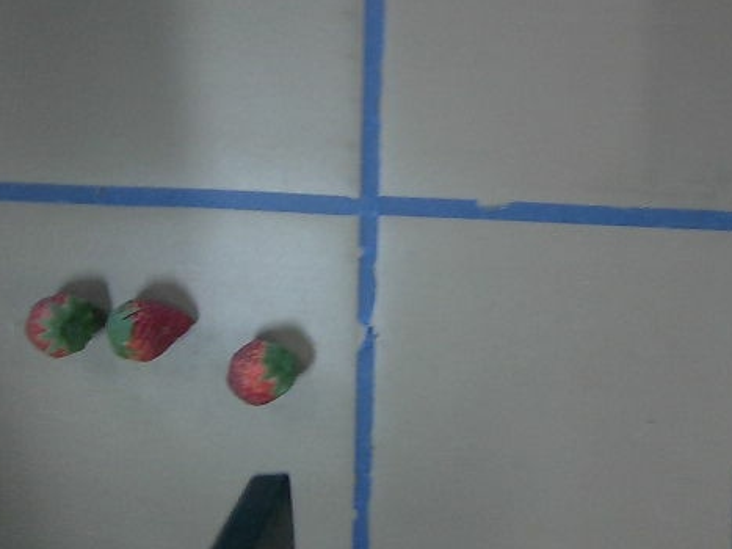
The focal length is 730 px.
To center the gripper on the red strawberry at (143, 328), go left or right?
Left.
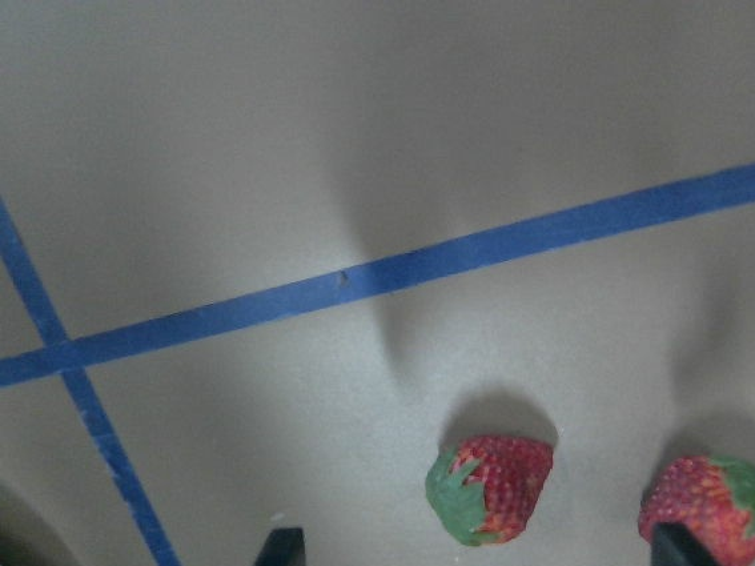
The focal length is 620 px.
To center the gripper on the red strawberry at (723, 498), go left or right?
Right.
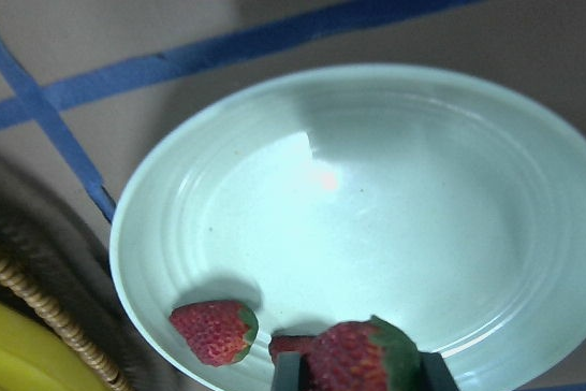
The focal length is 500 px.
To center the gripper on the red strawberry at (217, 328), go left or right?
Left.
